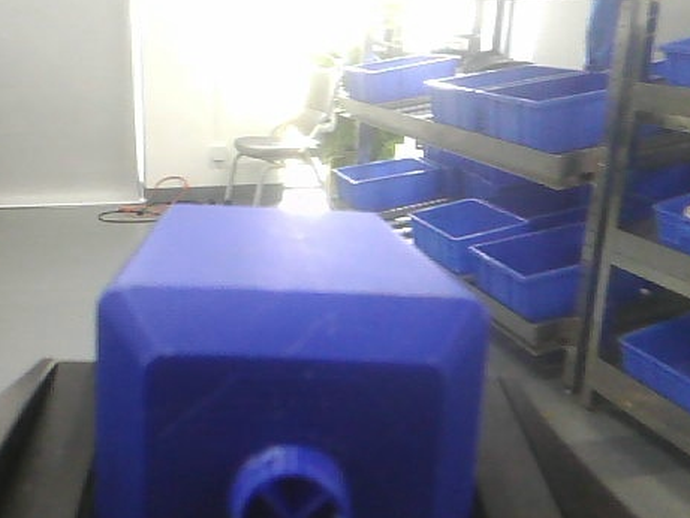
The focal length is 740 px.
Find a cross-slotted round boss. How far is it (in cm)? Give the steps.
Position in the image: (289, 493)
Opposite edges: (231, 512), (349, 512)
Size in the image = 349 - 231 = 118 px
True size ≈ 1.2 cm
Distance from the camera = focal length * true size / size in the image = 740 * 1.2 / 118 = 7.5 cm
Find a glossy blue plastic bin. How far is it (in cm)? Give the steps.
Position in the image: (292, 358)
Opposite edges: (98, 414), (476, 431)
Size in the image = sqrt((476 - 98)^2 + (431 - 414)^2) = 378 px
True size ≈ 4.1 cm
Distance from the camera = focal length * true size / size in the image = 740 * 4.1 / 378 = 8.0 cm
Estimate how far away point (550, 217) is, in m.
2.679
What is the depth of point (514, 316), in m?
2.331
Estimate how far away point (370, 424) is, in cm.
7.7
